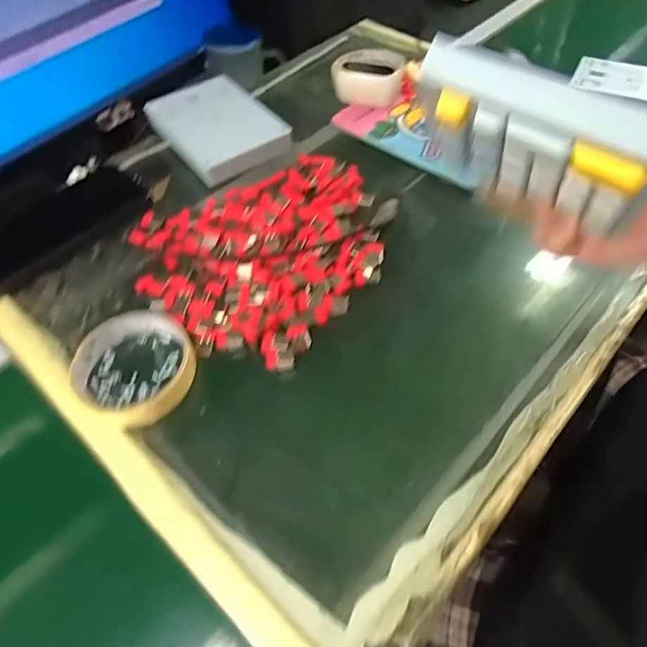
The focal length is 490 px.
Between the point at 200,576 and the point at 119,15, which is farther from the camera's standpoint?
the point at 119,15

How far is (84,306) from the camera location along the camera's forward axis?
405 millimetres

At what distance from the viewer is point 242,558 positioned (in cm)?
28.3

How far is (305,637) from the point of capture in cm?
25.8

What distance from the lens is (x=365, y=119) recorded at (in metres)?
0.540

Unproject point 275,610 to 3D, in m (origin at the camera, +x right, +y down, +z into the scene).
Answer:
(-0.026, 0.157, 0.267)

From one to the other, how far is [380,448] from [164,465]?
190 mm

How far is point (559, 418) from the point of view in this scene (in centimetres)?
32.1

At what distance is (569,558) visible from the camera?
392mm

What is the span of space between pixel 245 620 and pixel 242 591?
1.5 cm

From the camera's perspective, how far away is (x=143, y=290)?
403 mm

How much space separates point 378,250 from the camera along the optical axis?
411 mm

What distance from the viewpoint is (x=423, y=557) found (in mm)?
277

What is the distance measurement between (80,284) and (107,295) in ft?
0.093

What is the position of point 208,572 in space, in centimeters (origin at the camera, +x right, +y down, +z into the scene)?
(-6.6, 14.2, 27.7)

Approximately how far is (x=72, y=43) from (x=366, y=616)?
654mm

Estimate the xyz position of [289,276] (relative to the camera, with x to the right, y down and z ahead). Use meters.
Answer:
(-0.027, -0.037, 0.389)

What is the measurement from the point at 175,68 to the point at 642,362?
2.243ft

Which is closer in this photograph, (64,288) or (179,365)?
(179,365)

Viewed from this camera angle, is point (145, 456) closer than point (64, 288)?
Yes

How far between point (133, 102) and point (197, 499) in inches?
22.55

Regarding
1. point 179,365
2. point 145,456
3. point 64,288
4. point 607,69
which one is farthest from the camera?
point 607,69

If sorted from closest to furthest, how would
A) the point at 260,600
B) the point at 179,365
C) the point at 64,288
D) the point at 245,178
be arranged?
the point at 260,600 < the point at 179,365 < the point at 64,288 < the point at 245,178
